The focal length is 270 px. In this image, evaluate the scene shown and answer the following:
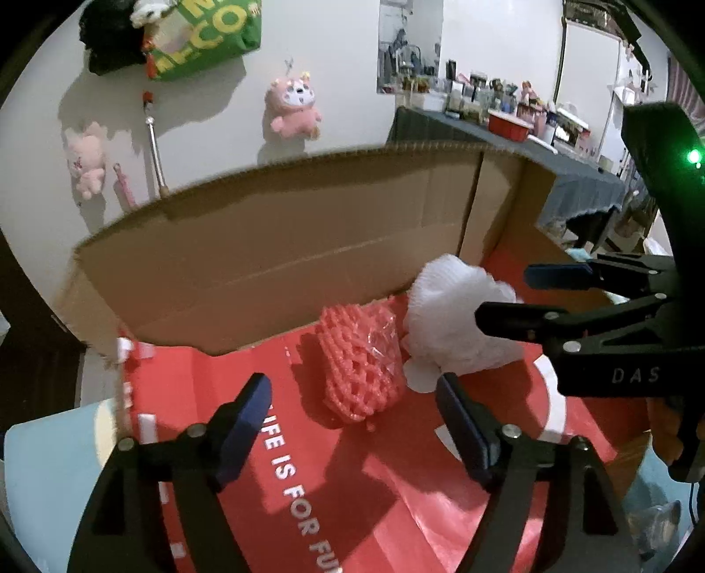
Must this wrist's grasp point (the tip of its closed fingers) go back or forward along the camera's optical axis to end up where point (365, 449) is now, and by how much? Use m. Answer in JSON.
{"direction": "forward", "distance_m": 0.028}

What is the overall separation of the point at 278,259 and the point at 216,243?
4.1 centimetres

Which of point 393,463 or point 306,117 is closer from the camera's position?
point 393,463

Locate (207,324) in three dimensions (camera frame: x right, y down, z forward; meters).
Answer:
(-0.103, 0.013, 0.172)

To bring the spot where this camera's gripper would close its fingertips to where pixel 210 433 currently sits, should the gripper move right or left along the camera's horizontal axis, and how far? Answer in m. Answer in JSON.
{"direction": "left", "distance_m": 0.045}

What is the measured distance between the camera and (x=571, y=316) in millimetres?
88

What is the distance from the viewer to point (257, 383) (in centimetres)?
10.0

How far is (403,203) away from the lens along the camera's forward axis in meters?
0.170

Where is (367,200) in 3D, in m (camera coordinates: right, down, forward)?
(0.009, -0.065, 0.158)

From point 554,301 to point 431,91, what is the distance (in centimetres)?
103.9

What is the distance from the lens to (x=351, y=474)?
0.485ft

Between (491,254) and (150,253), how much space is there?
301 mm

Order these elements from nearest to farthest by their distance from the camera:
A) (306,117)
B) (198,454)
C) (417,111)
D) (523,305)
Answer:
(198,454)
(523,305)
(306,117)
(417,111)

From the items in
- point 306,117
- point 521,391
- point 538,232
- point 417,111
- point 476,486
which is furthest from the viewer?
point 417,111

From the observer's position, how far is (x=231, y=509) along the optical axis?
0.124 meters

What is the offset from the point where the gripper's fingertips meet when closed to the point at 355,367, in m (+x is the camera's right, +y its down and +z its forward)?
(0.002, 0.000, 0.018)

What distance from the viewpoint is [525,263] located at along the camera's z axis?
0.231 m

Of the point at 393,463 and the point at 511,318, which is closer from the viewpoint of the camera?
the point at 511,318

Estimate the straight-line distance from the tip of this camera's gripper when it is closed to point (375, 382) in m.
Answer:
0.021

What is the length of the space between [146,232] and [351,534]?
209 mm

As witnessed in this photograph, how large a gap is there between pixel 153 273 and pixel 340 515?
0.184 metres

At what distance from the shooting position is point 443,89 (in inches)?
30.49

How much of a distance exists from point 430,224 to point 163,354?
22.3 centimetres

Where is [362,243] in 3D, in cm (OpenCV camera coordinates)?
(0.7, -4.3, 18.3)

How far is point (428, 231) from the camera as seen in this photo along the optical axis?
0.200 m

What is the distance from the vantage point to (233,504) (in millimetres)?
127

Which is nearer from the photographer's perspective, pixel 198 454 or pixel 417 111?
pixel 198 454
